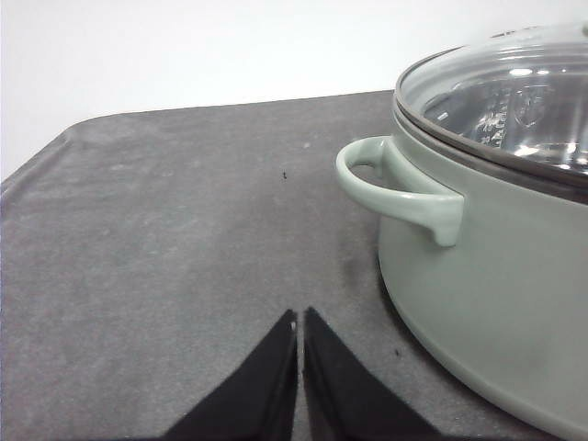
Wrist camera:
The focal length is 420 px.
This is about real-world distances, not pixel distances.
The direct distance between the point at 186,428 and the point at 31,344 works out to 28.1 cm.
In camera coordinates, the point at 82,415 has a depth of 24.0 cm.
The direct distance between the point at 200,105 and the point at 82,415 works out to 56.9 cm.
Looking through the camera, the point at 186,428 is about 7.1 cm away.
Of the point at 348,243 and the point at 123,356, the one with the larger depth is the point at 348,243.
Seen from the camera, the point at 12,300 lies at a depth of 32.8 cm.
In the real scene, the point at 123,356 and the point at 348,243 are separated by 19.1 cm, point to point.
